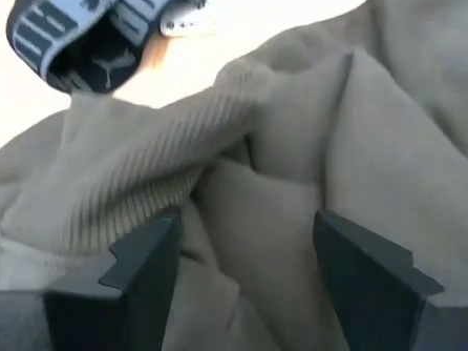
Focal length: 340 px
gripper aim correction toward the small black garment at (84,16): Left: 0.082 m / up: 0.066 m.
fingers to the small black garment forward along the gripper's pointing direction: 0.103 m.
